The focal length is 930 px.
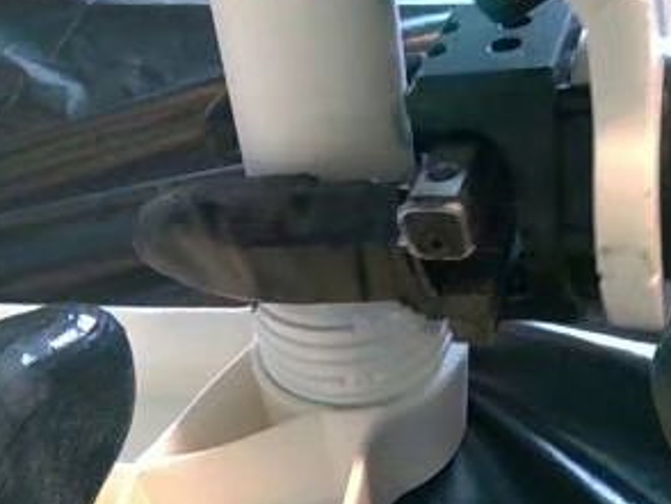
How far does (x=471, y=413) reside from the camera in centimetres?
24.1

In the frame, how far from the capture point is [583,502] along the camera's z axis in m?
0.220

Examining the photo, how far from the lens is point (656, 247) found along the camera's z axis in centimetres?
14.6

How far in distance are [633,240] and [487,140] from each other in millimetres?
30

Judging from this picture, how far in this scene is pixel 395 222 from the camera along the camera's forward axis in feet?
0.533

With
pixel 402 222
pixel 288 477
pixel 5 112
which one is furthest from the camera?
pixel 5 112

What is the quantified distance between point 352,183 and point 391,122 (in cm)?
1.6

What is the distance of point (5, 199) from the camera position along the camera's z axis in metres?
0.386

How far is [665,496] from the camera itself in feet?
0.717

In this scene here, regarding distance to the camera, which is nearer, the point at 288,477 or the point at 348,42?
the point at 348,42

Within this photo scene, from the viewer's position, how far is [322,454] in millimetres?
208

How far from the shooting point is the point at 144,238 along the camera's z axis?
0.635ft

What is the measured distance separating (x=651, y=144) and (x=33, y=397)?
10.3 cm

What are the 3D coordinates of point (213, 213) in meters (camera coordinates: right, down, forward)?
(-0.024, -0.007, 0.179)

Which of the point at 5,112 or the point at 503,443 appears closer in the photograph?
the point at 503,443

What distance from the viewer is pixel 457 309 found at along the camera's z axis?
16.5 centimetres

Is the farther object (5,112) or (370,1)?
(5,112)

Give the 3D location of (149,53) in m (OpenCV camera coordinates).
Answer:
(-0.095, -0.101, 0.469)

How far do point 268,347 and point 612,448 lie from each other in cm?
9.2

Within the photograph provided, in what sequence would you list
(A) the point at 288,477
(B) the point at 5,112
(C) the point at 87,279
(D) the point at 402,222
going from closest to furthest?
(D) the point at 402,222 → (A) the point at 288,477 → (C) the point at 87,279 → (B) the point at 5,112

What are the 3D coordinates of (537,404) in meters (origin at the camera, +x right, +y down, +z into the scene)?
(0.054, 0.041, 0.244)

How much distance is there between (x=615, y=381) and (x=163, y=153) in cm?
22.0

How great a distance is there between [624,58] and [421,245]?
0.043 m
